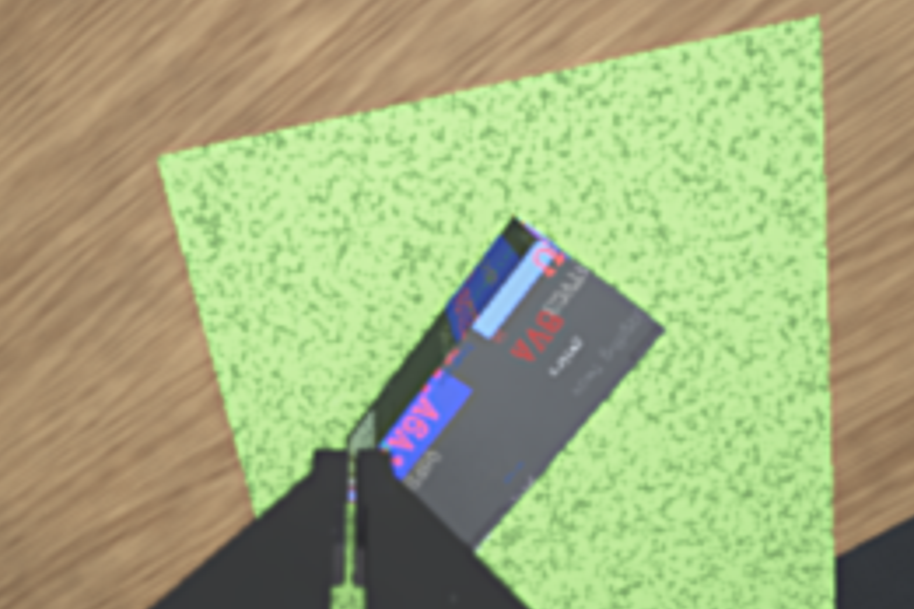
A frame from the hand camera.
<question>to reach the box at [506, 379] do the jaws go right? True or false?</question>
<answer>True.</answer>
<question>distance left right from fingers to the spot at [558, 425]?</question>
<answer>3.9 inches to the right.</answer>
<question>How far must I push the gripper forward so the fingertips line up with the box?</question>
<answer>Roughly 8.1 inches.</answer>
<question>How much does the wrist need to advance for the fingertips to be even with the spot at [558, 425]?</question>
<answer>Roughly 8.1 inches.</answer>
